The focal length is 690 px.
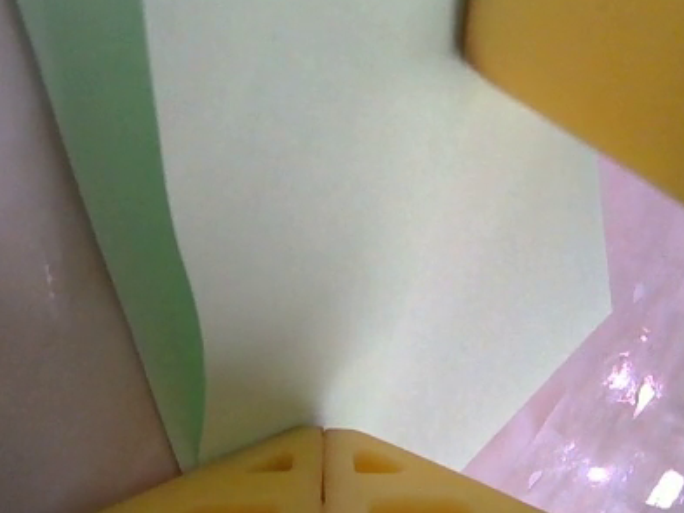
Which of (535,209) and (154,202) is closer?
(154,202)

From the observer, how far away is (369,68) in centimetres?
8.4

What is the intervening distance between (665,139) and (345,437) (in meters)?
0.05

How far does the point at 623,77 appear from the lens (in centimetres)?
8.0

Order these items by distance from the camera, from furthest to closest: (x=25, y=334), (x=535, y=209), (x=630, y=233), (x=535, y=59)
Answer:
(x=630, y=233), (x=535, y=209), (x=535, y=59), (x=25, y=334)

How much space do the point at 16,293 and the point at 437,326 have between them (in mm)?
68

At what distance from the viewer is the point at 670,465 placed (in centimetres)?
24.6

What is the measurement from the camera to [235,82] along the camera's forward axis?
0.07 m

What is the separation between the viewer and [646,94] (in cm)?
7.9

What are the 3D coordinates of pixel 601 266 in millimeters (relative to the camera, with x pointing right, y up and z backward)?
(57, -2, -154)

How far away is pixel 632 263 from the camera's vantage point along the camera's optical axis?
0.17 meters

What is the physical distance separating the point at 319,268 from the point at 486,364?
0.05 metres

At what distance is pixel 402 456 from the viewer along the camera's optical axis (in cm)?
8.4

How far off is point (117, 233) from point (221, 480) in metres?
0.03

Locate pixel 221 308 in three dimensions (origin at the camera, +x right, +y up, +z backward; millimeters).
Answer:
(-14, -6, -77)

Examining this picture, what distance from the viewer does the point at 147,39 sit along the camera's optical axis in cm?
6.2

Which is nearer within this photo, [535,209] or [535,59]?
[535,59]

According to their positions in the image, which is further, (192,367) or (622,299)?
(622,299)

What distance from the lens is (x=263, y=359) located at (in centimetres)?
8.4

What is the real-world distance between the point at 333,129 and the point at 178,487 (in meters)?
0.04

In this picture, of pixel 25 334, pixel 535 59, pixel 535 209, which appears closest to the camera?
pixel 25 334

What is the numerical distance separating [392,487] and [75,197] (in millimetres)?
45

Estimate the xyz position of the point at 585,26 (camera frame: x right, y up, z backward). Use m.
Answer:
(0.029, 0.027, -0.081)
